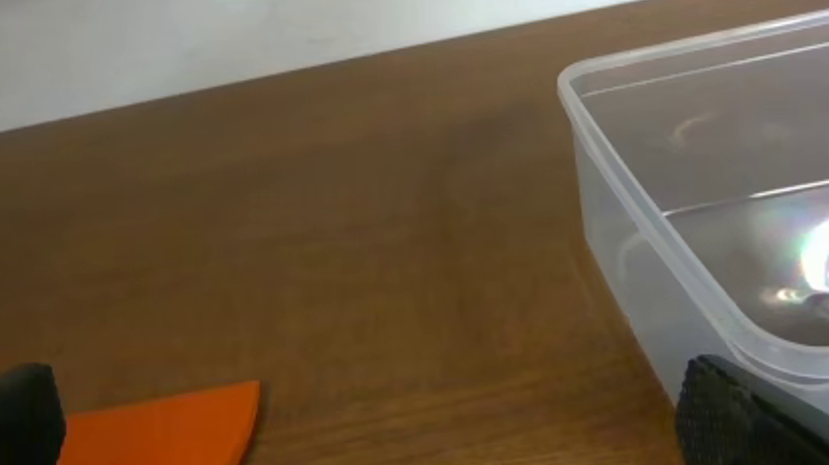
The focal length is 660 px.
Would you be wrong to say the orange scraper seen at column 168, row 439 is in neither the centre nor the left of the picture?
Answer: Yes
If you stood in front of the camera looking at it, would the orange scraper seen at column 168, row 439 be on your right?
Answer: Yes
